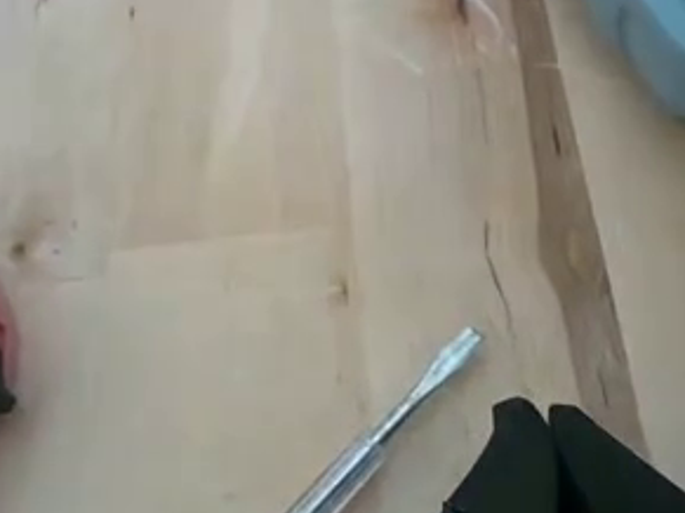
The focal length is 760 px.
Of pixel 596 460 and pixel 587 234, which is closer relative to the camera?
pixel 596 460

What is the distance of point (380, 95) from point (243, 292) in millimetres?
48

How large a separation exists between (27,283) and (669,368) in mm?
113

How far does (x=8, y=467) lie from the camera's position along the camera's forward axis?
130 millimetres

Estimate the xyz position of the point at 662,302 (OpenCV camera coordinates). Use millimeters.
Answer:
(56, 8, 127)

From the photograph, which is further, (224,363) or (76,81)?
(76,81)

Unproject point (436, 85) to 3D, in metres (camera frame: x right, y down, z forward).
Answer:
(0.019, -0.034, 0.154)

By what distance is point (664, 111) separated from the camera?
5.66 inches

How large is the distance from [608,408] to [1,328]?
0.101 meters

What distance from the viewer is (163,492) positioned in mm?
124

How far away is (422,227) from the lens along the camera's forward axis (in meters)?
0.140

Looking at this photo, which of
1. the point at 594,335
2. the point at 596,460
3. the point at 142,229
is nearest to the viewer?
the point at 596,460

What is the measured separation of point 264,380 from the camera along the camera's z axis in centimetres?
13.1

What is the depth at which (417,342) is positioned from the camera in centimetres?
13.0

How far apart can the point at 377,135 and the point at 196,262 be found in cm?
4.1

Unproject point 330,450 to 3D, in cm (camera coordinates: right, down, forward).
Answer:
(-0.2, 3.1, 12.4)

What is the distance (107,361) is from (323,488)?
0.043 meters

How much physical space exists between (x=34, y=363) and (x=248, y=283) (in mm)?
37

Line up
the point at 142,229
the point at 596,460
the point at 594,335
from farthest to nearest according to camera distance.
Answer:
the point at 142,229
the point at 594,335
the point at 596,460

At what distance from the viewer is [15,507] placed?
127mm

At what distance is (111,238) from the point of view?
14.7 centimetres

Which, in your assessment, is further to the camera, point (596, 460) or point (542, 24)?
point (542, 24)

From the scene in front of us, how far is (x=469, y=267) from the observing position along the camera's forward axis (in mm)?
135
